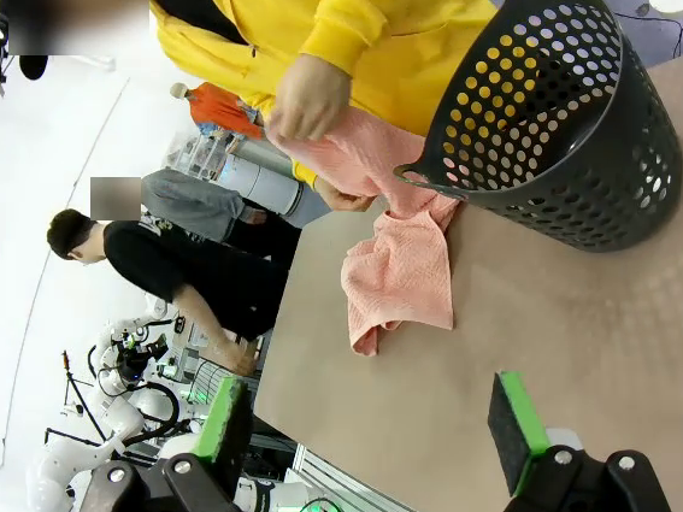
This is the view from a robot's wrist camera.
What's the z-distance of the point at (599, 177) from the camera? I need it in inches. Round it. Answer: approximately 12 inches
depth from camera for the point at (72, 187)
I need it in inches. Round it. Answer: approximately 138 inches
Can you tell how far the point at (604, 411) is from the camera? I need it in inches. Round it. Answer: approximately 14 inches
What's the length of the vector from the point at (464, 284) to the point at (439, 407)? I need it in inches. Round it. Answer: approximately 7 inches
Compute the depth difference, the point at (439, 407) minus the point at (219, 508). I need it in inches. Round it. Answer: approximately 20 inches
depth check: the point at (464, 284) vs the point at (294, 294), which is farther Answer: the point at (294, 294)
